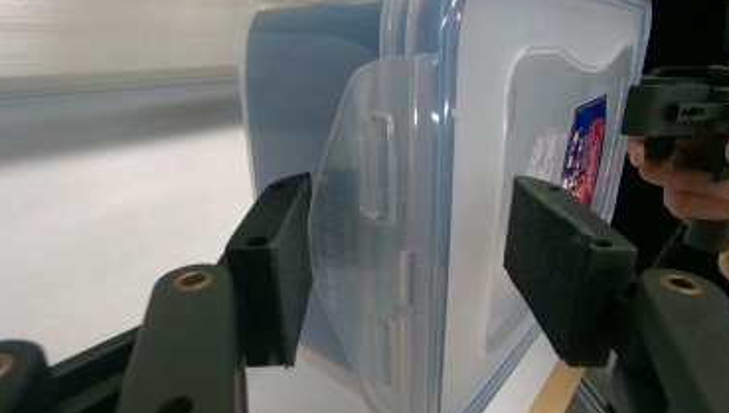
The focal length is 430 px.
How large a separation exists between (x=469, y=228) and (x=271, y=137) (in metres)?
0.069

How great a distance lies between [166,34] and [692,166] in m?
0.344

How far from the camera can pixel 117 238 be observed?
20.6 centimetres

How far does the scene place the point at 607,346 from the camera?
0.267ft

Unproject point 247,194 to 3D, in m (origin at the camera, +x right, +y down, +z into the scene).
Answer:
(-0.069, -0.007, 0.260)

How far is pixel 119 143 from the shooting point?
23.7 cm

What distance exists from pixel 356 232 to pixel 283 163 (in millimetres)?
43

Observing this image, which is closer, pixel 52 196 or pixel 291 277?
pixel 291 277

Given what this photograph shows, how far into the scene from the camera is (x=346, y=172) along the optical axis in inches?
4.22

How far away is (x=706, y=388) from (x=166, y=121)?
0.275 meters

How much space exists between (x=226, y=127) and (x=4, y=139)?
0.364 ft

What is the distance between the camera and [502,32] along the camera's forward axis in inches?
4.62

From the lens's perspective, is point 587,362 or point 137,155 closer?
point 587,362

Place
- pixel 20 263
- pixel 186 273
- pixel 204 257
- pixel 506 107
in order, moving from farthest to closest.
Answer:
1. pixel 204 257
2. pixel 20 263
3. pixel 506 107
4. pixel 186 273

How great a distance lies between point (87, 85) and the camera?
243 millimetres

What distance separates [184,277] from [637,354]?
0.080m

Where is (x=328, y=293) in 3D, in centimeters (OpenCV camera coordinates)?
(-1.1, 2.6, 12.9)

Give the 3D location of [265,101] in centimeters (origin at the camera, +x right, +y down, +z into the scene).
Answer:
(-3.1, -3.3, 13.7)

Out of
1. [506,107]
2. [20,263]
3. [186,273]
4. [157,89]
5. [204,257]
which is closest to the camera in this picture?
[186,273]

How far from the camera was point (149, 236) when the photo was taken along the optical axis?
0.215 metres

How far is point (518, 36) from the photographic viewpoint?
0.129m

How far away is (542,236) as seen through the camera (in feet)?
0.310
